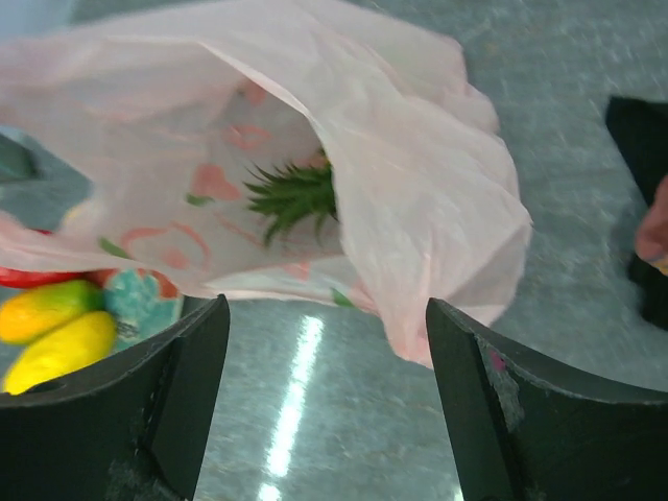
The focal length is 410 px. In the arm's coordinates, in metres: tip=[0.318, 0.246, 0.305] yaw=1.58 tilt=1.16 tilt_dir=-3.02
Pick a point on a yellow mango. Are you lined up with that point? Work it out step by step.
Yellow mango: at (38, 310)
Going straight down, the gripper lands at: (400, 346)
Error right in the picture ≈ -0.383 m
Error up in the picture ≈ 0.041 m
Picture right, in the arm's axes = (cos(yaw), sin(yaw)) = (cos(1.58), sin(1.58)) = (-0.009, 1.000)
Picture up, in the arm's axes = (-sin(yaw), cos(yaw)) = (-1.000, -0.009)
Move = error right × picture right + error up × picture up = -0.383 × (-0.009, 1.000) + 0.041 × (-1.000, -0.009) = (-0.038, -0.383) m
Target = tip + move = (0.318, 0.246) + (-0.038, -0.383) = (0.280, -0.137) m
Distance to move = √((-0.038)² + (-0.383)²) = 0.385 m
Lined up (within 0.02 m)? 0.385 ≥ 0.02, so no
